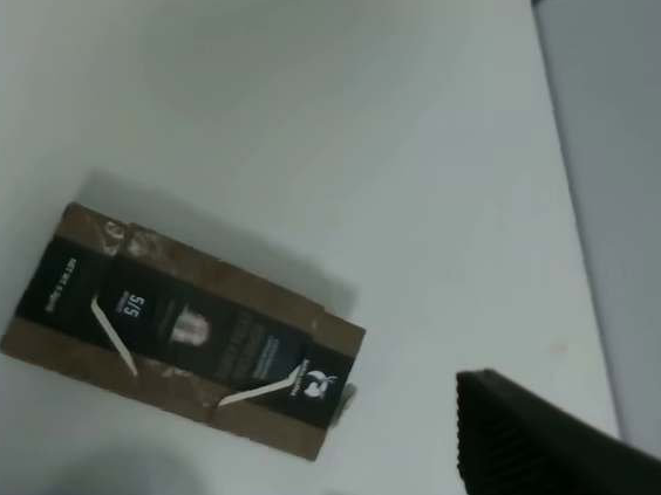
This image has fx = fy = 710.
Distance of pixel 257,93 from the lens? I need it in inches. ~15.3 inches
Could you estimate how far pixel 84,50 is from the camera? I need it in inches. ~14.3 inches
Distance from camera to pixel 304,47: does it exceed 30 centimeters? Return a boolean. True
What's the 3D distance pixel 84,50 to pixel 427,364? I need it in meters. ~0.250 meters
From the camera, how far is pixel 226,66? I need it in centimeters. ~38.3 centimeters
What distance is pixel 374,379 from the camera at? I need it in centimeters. ~40.4 centimeters
